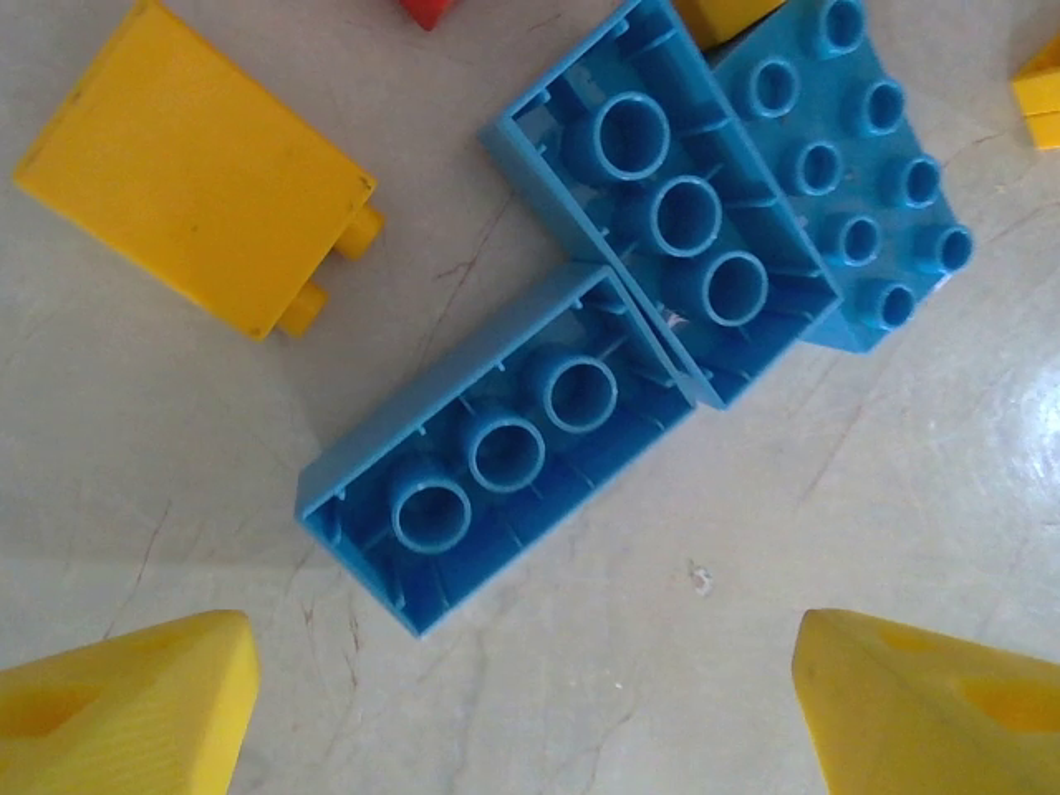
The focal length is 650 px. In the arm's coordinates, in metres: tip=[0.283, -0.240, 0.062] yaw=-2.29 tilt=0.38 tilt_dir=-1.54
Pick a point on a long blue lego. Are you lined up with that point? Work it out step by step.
Long blue lego: pixel (476, 459)
Spot straight below the gripper: (492, 582)
Error right in the image ~ -0.001 m
Error up in the image ~ 0.021 m
Image right, in the arm's axes = (cos(yaw), sin(yaw)) = (cos(-2.29), sin(-2.29)) = (-0.659, -0.752)
Image up, in the arm's axes = (-sin(yaw), cos(yaw)) = (0.752, -0.659)
Move = error right * image right + error up * image up = -0.001 * (-0.659, -0.752) + 0.021 * (0.752, -0.659) = (0.016, -0.013) m
Goal = tip + move = (0.283, -0.240) + (0.016, -0.013) = (0.299, -0.253) m
Length of the move = sqrt(0.016**2 + (-0.013)**2) = 0.021 m
Lined up (within 0.02 m)? 0.021 >= 0.02, so no
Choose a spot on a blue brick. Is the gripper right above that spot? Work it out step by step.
Blue brick: pixel (626, 148)
Spot straight below the gripper: (492, 582)
Error right in the image ~ 0.026 m
Error up in the image ~ 0.072 m
Image right, in the arm's axes = (cos(yaw), sin(yaw)) = (cos(-2.29), sin(-2.29)) = (-0.659, -0.752)
Image up, in the arm's axes = (-sin(yaw), cos(yaw)) = (0.752, -0.659)
Move = error right * image right + error up * image up = 0.026 * (-0.659, -0.752) + 0.072 * (0.752, -0.659) = (0.037, -0.067) m
Goal = tip + move = (0.283, -0.240) + (0.037, -0.067) = (0.320, -0.307) m
Length of the move = sqrt(0.037**2 + (-0.067)**2) = 0.077 m
Lined up (within 0.02 m)? 0.077 >= 0.02, so no
